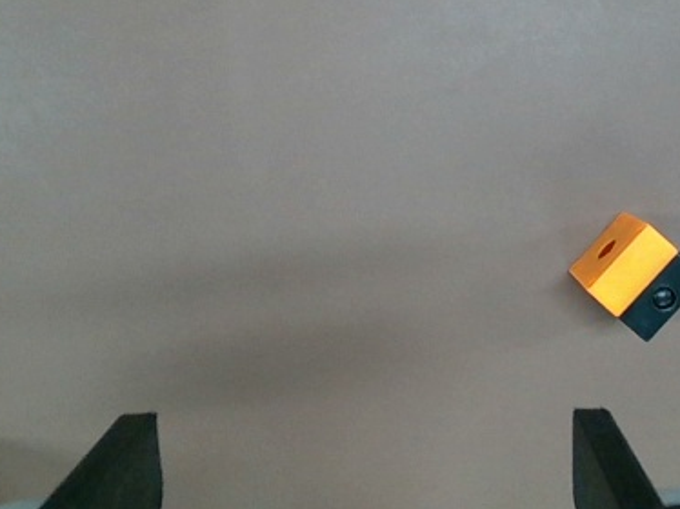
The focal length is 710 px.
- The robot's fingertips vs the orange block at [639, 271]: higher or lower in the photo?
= lower
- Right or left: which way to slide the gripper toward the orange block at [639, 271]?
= right
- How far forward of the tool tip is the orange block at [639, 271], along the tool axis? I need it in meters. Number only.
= 0.377
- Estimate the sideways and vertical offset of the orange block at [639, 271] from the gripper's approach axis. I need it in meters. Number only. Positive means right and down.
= [0.190, 0.067]
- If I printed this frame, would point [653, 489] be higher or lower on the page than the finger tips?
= lower
